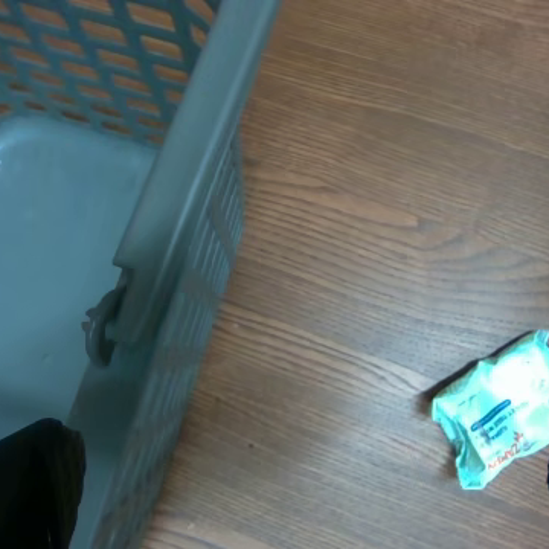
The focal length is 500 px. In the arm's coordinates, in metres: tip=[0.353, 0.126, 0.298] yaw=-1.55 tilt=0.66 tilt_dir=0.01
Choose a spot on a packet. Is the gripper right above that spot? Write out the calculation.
Packet: pixel (511, 403)
Going straight down, the gripper lands at: (305, 395)
Gap right in the image ≈ 0.154 m
Gap up in the image ≈ -0.003 m
Image right, in the arm's axes = (cos(yaw), sin(yaw)) = (cos(-1.55), sin(-1.55)) = (0.021, -1.000)
Image up, in the arm's axes = (-sin(yaw), cos(yaw)) = (1.000, 0.021)
Move = gap right × image right + gap up × image up = 0.154 × (0.021, -1.000) + (-0.003) × (1.000, 0.021) = (0.000, -0.154) m
New position = tip + move = (0.353, 0.126) + (0.000, -0.154) = (0.353, -0.028) m
Length of the move = √(0.000² + (-0.154)²) = 0.154 m
Lined up (within 0.02 m)? 0.154 ≥ 0.02, so no
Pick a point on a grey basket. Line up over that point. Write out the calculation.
Grey basket: pixel (29, 116)
Going straight down, the gripper lands at: (305, 395)
Gap right in the image ≈ -0.226 m
Gap up in the image ≈ 0.217 m
Image right, in the arm's axes = (cos(yaw), sin(yaw)) = (cos(-1.55), sin(-1.55)) = (0.021, -1.000)
Image up, in the arm's axes = (-sin(yaw), cos(yaw)) = (1.000, 0.021)
Move = gap right × image right + gap up × image up = -0.226 × (0.021, -1.000) + 0.217 × (1.000, 0.021) = (0.212, 0.231) m
New position = tip + move = (0.353, 0.126) + (0.212, 0.231) = (0.565, 0.357) m
Length of the move = √(0.212² + 0.231²) = 0.314 m
Lined up to begin with (within 0.02 m)? 0.314 ≥ 0.02, so no
